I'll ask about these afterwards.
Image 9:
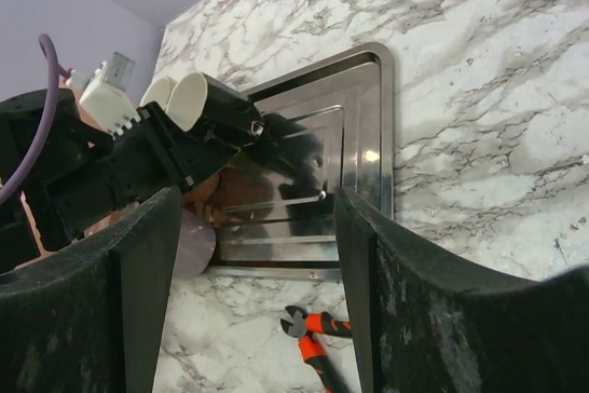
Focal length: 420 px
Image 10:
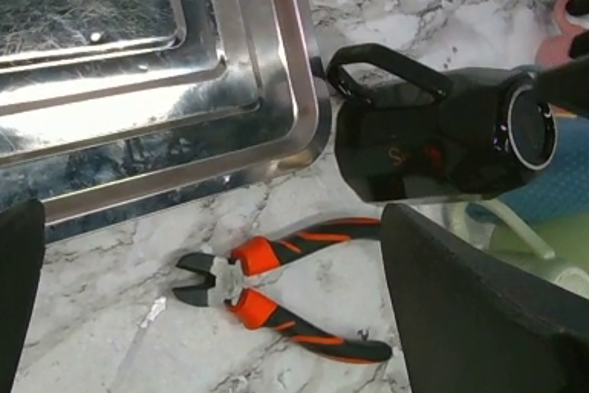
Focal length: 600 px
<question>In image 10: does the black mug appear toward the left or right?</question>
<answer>right</answer>
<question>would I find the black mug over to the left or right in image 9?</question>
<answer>left</answer>
